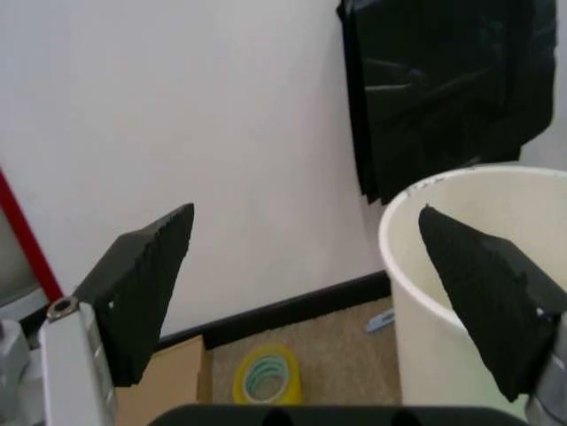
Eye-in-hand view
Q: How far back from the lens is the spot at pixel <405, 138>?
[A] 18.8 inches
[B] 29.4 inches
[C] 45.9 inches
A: [A] 18.8 inches
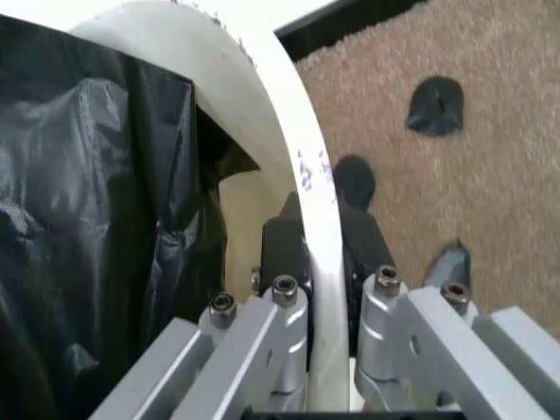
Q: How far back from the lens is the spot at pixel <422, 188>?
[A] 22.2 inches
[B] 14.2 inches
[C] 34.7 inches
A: [B] 14.2 inches
